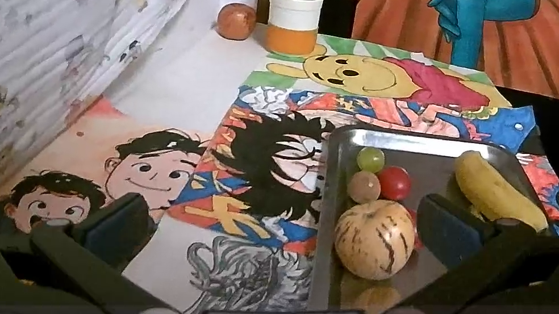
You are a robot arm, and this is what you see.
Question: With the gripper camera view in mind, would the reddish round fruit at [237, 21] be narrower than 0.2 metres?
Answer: yep

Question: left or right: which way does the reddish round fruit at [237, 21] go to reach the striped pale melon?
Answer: right

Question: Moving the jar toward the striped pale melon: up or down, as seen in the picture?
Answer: down

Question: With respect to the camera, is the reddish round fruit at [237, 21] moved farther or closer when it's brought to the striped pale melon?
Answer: closer

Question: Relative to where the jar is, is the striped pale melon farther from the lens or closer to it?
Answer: closer

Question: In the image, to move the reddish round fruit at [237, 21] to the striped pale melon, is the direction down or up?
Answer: down

